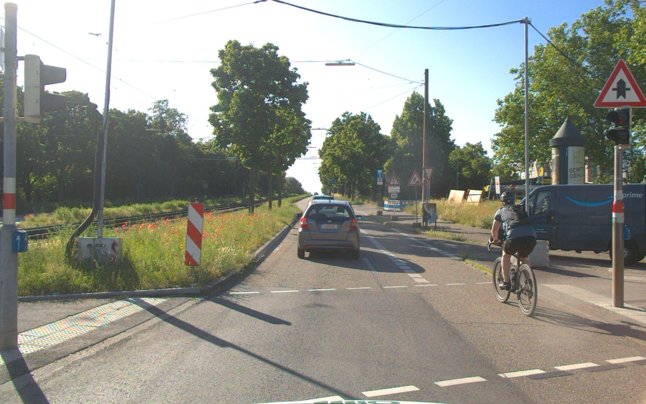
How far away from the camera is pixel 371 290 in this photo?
9.60 meters

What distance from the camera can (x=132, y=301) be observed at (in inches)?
314

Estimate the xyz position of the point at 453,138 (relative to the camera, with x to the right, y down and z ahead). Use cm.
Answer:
(1585, -721, 6861)

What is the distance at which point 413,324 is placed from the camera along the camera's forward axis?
7.00m

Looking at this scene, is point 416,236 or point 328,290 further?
point 416,236

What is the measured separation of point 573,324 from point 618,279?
538 cm

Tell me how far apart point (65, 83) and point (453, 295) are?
264 inches

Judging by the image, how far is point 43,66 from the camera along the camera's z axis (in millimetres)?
5106

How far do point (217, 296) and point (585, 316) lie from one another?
5.54m

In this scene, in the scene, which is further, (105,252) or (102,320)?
(105,252)

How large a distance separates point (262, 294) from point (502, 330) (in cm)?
388

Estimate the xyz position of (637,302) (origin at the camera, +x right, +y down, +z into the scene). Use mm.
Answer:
(5103, 1627, 8975)

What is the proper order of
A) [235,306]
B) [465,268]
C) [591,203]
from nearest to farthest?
[235,306]
[465,268]
[591,203]

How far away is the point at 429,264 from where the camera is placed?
45.6 feet

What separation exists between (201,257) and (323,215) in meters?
6.45

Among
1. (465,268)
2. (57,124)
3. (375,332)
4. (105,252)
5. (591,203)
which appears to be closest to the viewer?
(375,332)

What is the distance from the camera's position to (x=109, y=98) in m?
9.87

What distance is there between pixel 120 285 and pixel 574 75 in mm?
45879

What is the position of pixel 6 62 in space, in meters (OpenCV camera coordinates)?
(-3.16, -1.27, 5.33)

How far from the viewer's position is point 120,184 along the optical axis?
77.2m

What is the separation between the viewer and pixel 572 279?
11.6 meters

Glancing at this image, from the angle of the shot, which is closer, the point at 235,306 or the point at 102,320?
the point at 102,320

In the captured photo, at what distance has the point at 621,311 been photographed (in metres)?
8.15
